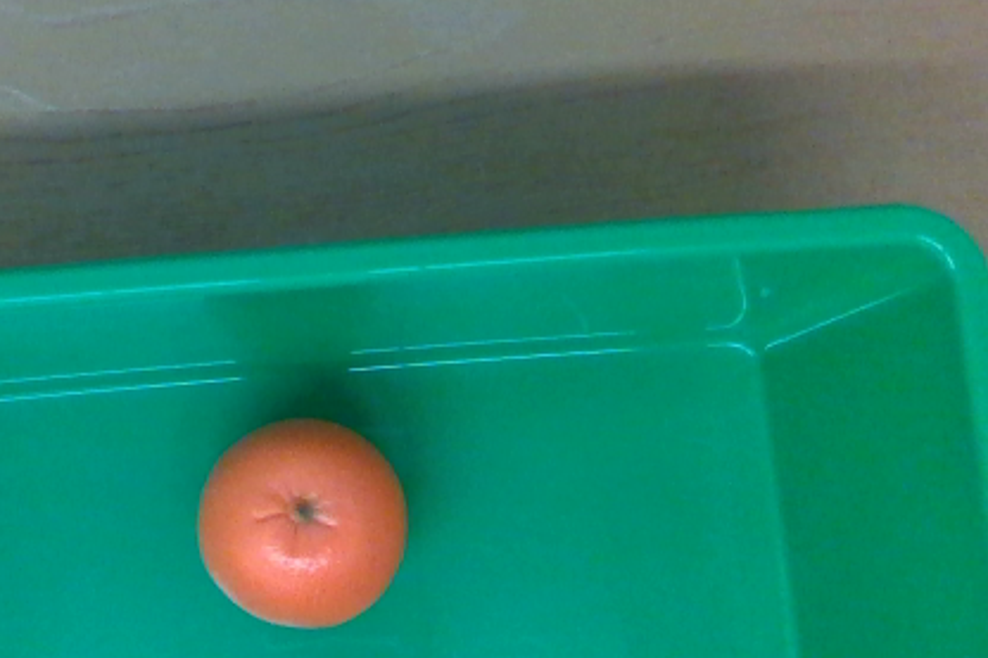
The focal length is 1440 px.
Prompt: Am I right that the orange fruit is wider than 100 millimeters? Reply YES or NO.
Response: NO

